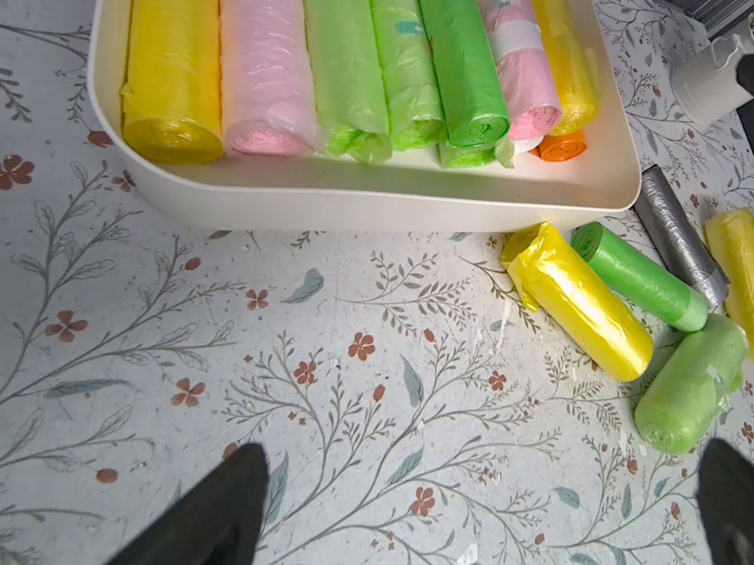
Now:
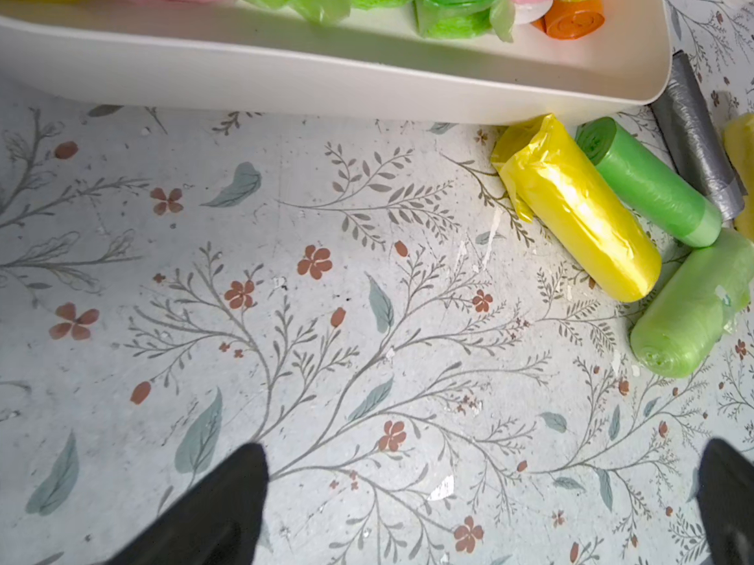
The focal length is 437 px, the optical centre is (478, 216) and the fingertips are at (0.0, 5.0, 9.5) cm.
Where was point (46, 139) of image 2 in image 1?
[181, 256]
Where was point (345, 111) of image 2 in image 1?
[386, 227]
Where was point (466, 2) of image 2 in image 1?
[477, 144]
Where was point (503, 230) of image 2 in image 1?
[512, 319]
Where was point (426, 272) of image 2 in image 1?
[449, 355]
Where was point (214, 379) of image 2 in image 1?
[283, 442]
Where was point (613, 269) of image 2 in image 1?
[610, 351]
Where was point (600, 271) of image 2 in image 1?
[598, 353]
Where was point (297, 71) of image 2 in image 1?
[353, 202]
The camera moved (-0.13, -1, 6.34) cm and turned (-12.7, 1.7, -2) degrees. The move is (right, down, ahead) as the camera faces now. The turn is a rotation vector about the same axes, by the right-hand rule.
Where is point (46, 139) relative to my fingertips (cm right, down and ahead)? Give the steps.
In image 1: (181, 256)
Lens distortion: small
Corrected for the turn = (181, 256) rotated by (12.7, -1.7, 2) degrees = (160, 148)
Disparity in x = 160 − 46 = 114 px
Pixels from centre = 160 − 478 = -318 px
Depth = (focal length × move right − pixels from centre × move ahead) / disparity = (437 × (-0.13) − (-318) × 6.34) / 114 = (-56.81 − (-2016.12)) / 114 = 1959.31 / 114 = 17.2 cm
Right of the camera ≈ -17.1 cm
Down from the camera ≈ -2.8 cm
Offset = (right, down, depth) − fingertips = (-17.1, -2.8, 17.2) − (0.0, 5.0, 9.5) = (-17.1, -7.8, 7.7) cm
Would closing now pinch that exact spot? no
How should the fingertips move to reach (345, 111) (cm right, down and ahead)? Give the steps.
In image 1: (386, 227)
Lens distortion: small
Corrected for the turn = (386, 227) rotated by (12.7, -1.7, 2) degrees = (372, 125)
Disparity in x = 372 − 345 = 27 px
Pixels from centre = 372 − 478 = -106 px
Depth = (focal length × move right − pixels from centre × move ahead) / disparity = (437 × (-0.13) − (-106) × 6.34) / 27 = (-56.81 − (-672.04)) / 27 = 615.23 / 27 = 22.8 cm
Right of the camera ≈ -7.0 cm
Down from the camera ≈ -5.2 cm
Offset = (right, down, depth) − fingertips = (-7.0, -5.2, 22.8) − (0.0, 5.0, 9.5) = (-7.0, -10.2, 13.3) cm
Would closing now pinch that exact spot? no
